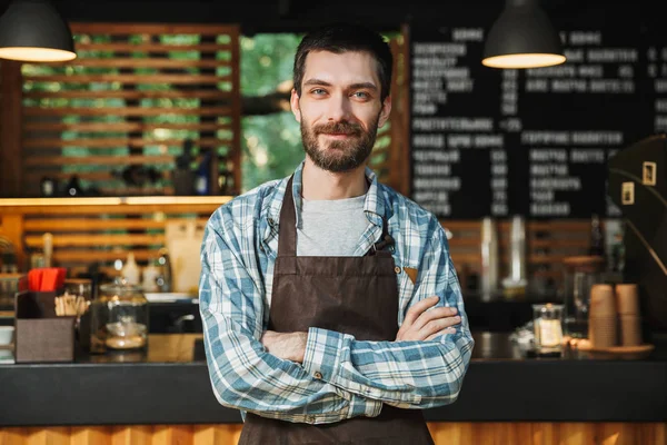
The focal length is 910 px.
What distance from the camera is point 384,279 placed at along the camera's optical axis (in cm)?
206

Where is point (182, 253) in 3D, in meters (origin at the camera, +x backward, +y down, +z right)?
(-5.82, 0.19, -0.96)

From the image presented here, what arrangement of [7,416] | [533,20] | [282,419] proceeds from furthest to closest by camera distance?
[533,20] → [7,416] → [282,419]

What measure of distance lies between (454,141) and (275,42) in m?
5.24

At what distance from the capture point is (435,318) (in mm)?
2039

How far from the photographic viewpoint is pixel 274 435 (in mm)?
1996

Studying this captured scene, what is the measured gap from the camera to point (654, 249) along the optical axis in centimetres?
345

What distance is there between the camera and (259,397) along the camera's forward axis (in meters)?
1.92

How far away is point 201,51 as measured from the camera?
19.8ft

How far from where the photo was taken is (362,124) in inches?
78.5

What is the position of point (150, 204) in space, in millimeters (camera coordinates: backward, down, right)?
(-5652, -114, -1132)

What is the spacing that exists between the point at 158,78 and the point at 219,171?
0.76 m

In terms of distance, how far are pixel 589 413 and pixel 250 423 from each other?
143cm

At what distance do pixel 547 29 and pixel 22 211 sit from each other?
12.2 ft

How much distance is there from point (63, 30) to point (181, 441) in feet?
5.72

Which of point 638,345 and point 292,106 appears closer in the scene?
point 292,106

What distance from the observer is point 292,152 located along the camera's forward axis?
10500 mm

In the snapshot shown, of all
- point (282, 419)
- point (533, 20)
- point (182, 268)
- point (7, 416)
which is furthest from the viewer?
point (182, 268)

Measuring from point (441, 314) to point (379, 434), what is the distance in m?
0.30

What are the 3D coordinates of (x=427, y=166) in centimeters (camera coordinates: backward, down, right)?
(-580, -36, 60)

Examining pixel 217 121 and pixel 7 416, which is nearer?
pixel 7 416

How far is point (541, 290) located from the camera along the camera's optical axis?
19.4 ft

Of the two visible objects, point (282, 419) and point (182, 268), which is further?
point (182, 268)
